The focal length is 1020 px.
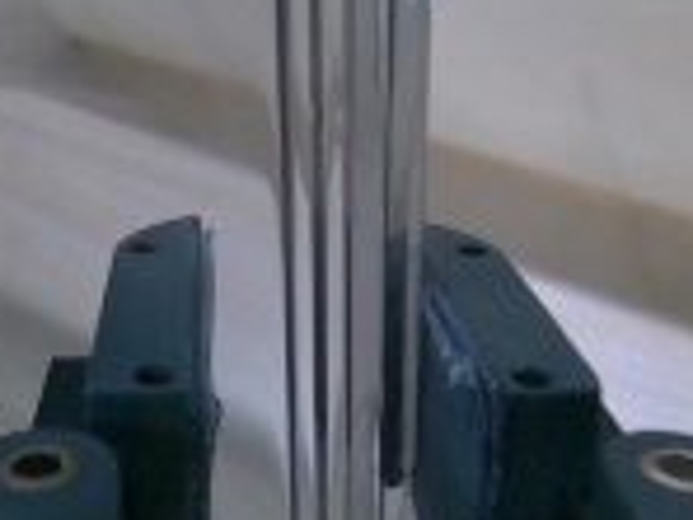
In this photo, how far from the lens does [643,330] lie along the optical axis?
210mm

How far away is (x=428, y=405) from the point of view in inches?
3.51

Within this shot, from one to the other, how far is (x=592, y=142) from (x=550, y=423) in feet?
0.457

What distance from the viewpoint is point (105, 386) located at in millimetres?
74

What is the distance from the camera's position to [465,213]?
0.241 metres

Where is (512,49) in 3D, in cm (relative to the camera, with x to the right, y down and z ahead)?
(3.0, -3.9, 19.3)

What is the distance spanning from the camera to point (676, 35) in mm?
166

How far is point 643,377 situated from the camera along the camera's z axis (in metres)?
0.204

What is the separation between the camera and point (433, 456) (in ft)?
0.291

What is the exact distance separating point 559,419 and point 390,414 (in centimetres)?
1.8

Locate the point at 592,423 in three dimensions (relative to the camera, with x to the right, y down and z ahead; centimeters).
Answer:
(1.8, 1.2, 7.8)

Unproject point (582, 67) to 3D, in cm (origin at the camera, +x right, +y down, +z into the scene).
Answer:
(4.1, -3.4, 18.6)

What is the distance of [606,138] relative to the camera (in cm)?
20.3

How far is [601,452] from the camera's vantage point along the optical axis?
7.8cm
